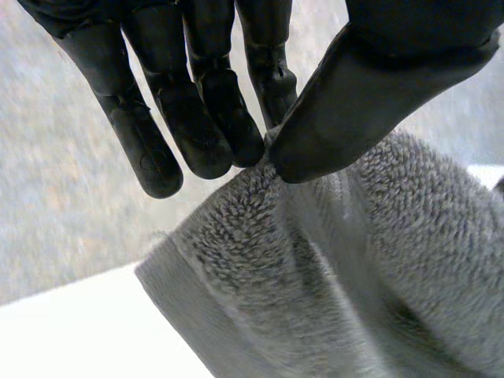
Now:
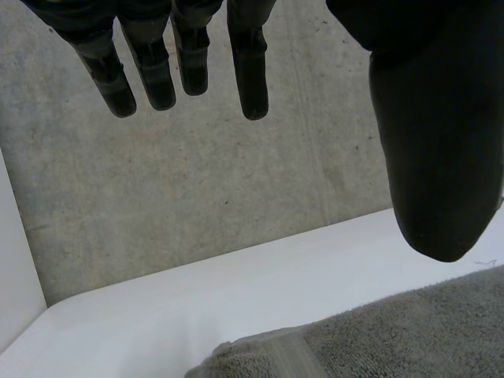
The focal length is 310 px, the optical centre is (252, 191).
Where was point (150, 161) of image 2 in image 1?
[30, 166]
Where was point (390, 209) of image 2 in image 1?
hidden
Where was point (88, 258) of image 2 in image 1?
out of view
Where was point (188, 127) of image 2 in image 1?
[79, 127]
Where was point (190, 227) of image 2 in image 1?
[84, 241]
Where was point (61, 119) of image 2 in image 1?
out of view
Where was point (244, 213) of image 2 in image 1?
[148, 222]
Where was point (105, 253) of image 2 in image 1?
out of view
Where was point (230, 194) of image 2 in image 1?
[131, 202]
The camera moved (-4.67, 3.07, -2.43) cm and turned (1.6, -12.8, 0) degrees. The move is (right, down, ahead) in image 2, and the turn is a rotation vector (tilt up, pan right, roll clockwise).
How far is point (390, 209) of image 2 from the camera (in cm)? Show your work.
Match in image 1: hidden, so can't triangulate
Depth by eye ≈ 69.0 cm
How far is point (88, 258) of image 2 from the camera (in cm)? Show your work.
Match in image 1: out of view, so can't triangulate
Depth by eye ≈ 57.5 cm
